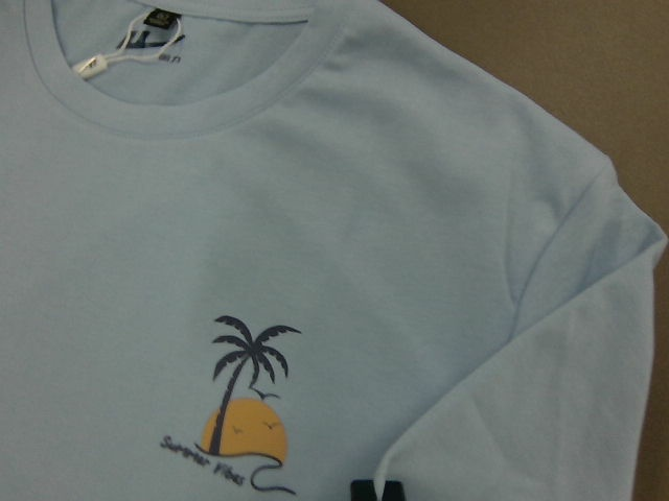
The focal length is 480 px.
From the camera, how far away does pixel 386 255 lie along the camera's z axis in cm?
22.4

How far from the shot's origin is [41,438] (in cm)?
21.6

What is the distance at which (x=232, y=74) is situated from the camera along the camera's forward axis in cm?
25.2

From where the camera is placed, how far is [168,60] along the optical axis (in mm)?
256

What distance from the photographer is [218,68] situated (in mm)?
253

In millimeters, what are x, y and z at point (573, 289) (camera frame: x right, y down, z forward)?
(105, 18, 214)

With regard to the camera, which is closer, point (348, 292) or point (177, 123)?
point (348, 292)

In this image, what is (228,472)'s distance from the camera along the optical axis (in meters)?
0.205

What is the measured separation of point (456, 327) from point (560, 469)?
0.224 feet

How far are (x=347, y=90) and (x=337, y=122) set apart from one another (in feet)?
0.060

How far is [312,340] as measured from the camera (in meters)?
0.215

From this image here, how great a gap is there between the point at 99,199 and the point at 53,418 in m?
0.104

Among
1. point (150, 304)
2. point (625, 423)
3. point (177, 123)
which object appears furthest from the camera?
point (177, 123)

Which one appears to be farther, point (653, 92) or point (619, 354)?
point (653, 92)

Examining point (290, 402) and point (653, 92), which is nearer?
point (290, 402)

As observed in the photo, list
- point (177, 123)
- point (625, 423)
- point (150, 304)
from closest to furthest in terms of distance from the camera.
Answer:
1. point (625, 423)
2. point (150, 304)
3. point (177, 123)

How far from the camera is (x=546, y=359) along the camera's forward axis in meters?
0.200

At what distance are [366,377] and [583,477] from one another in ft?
0.310

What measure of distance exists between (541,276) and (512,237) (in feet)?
0.070

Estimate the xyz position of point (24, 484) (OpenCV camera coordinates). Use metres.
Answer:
(-0.137, 0.104, 0.211)

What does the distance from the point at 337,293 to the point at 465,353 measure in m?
0.062

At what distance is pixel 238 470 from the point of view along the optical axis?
0.205 metres

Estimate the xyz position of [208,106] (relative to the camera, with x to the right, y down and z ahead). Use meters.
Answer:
(-0.065, -0.073, 0.248)
